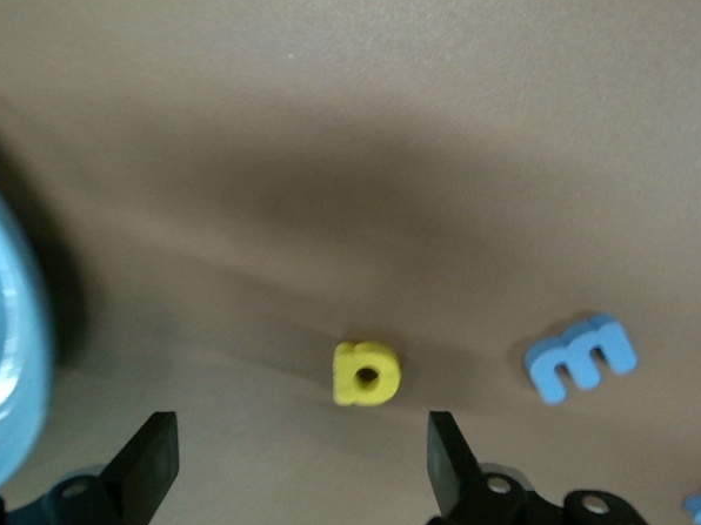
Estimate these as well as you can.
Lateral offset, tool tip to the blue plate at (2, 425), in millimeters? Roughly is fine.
112 mm left
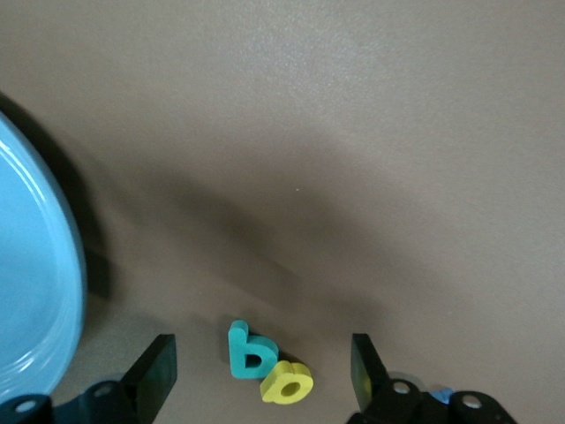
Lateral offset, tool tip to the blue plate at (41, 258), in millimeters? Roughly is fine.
109 mm left
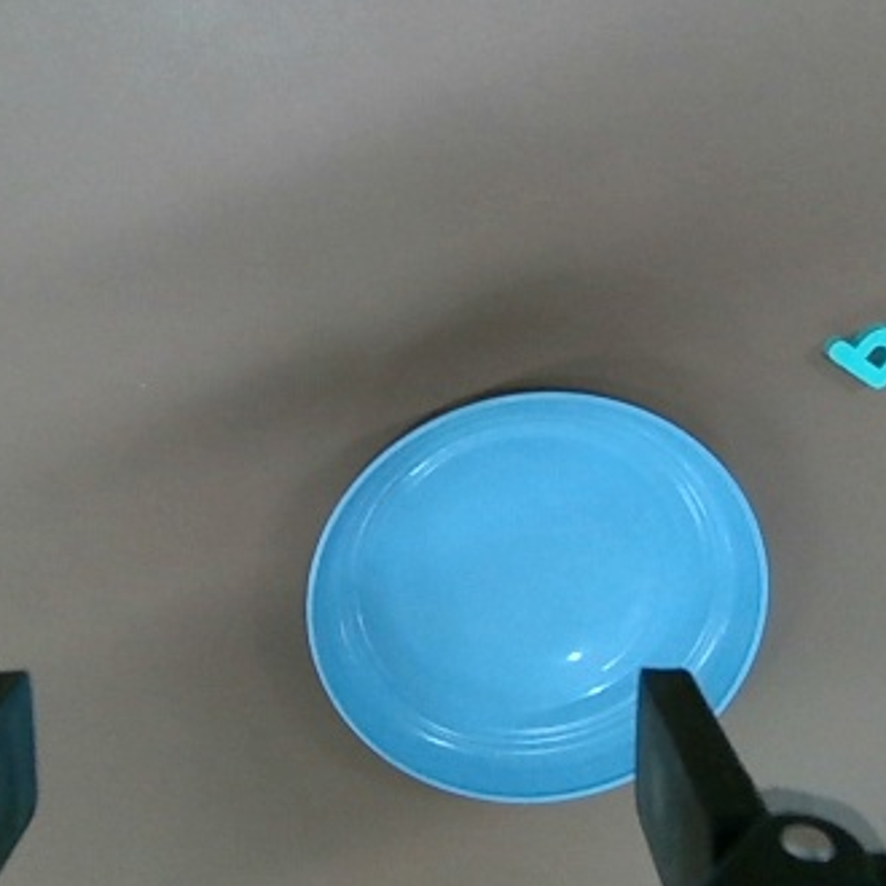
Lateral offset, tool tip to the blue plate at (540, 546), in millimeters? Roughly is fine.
70 mm right
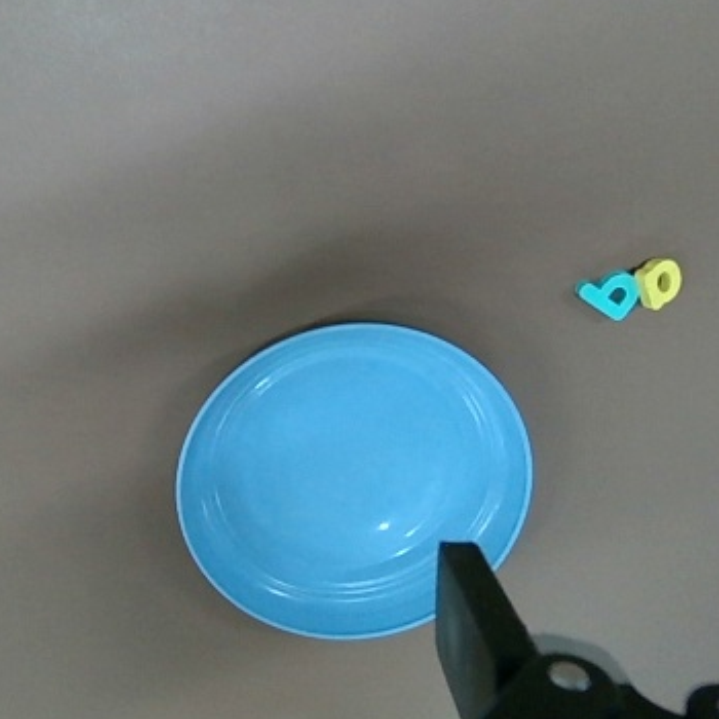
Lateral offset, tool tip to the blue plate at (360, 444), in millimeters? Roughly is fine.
70 mm right
